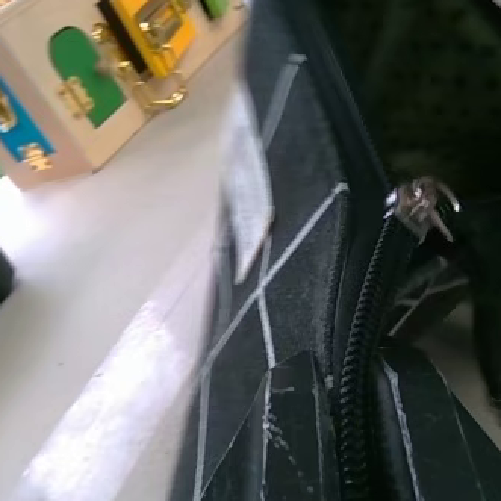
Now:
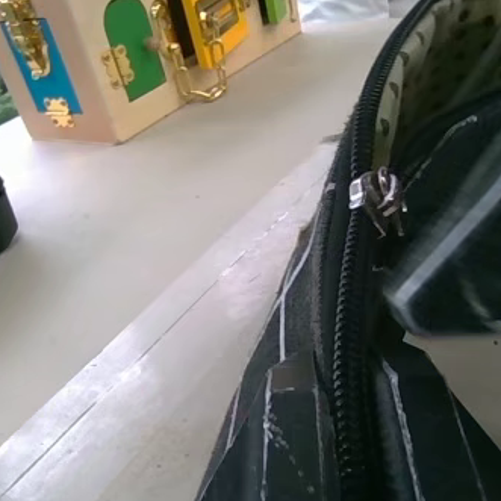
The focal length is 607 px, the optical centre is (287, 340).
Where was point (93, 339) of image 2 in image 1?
[94, 352]
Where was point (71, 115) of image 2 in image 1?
[47, 157]
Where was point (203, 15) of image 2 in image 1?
[145, 26]
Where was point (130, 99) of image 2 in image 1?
[96, 125]
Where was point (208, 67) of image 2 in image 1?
[163, 75]
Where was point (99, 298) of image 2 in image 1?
[96, 314]
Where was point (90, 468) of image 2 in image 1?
[104, 468]
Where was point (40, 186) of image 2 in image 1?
[33, 231]
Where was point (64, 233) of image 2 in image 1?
[59, 266]
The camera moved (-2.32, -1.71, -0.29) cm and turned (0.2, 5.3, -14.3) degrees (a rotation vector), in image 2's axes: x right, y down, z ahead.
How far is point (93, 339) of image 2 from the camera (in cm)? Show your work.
Match in image 1: (94, 352)
Lens distortion: small
Corrected for the turn = (94, 352) rotated by (-0.2, -5.3, 14.3) degrees = (34, 298)
Shift in x = 34 − 93 = -59 px
Pixels from centre = 34 − 287 = -253 px
Depth = (focal length × move right − pixels from centre × move ahead) ÷ shift = (607 × (-2.32) − (-253) × (-0.29)) ÷ (-59) = (-1408.24 − 73.37) ÷ (-59) = -1481.61 ÷ (-59) = 25.1 cm
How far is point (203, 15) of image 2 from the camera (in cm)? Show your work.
Match in image 1: (145, 26)
Lens distortion: small
Corrected for the turn = (145, 26) rotated by (-0.2, -5.3, 14.3) degrees = (170, -10)
Shift in x = 170 − 203 = -33 px
Pixels from centre = 170 − 287 = -117 px
Depth = (focal length × move right − pixels from centre × move ahead) ÷ shift = (607 × (-2.32) − (-117) × (-0.29)) ÷ (-33) = (-1408.24 − 33.93) ÷ (-33) = -1442.17 ÷ (-33) = 43.7 cm
